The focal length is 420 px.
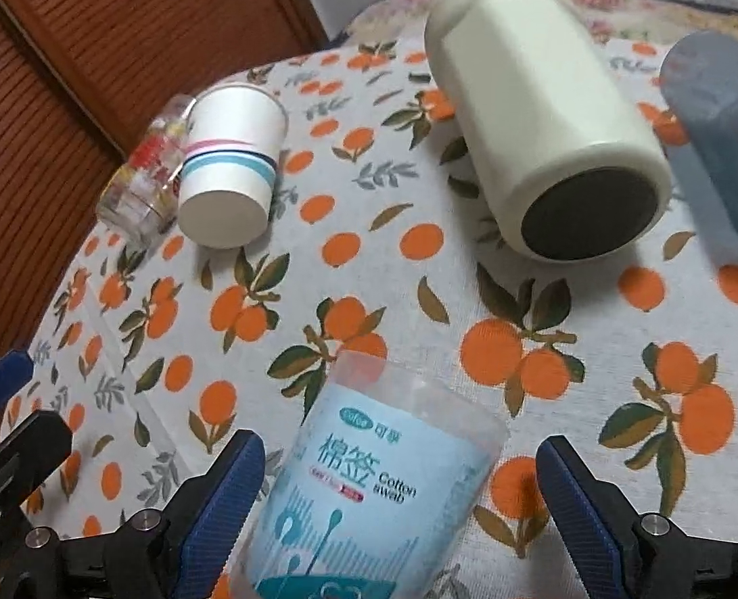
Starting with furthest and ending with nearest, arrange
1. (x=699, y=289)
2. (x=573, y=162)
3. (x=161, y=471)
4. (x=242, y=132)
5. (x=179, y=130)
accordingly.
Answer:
(x=179, y=130) → (x=242, y=132) → (x=161, y=471) → (x=699, y=289) → (x=573, y=162)

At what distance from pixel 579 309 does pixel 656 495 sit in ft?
0.25

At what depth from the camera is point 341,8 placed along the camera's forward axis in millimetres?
1897

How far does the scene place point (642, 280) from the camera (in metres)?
0.14

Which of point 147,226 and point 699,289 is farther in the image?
point 147,226

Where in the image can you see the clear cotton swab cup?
[373, 526]

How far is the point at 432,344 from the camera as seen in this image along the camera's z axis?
0.16 metres

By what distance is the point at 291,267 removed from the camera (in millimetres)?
212

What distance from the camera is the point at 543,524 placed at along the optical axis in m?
0.11

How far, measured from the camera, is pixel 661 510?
0.10 metres

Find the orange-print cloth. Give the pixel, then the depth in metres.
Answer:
(716, 418), 0.106 metres

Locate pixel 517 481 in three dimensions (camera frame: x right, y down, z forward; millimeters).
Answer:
(50, 61, 124)

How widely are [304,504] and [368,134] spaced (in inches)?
8.80

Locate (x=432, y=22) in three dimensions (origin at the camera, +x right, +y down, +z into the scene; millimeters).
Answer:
(29, -140, 174)

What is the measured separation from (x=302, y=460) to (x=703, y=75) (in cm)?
22.9

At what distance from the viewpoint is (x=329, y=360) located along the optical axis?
0.17m

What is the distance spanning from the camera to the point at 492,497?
124 mm

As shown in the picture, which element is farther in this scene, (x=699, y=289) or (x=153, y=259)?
(x=153, y=259)

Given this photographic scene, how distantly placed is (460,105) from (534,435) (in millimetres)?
137
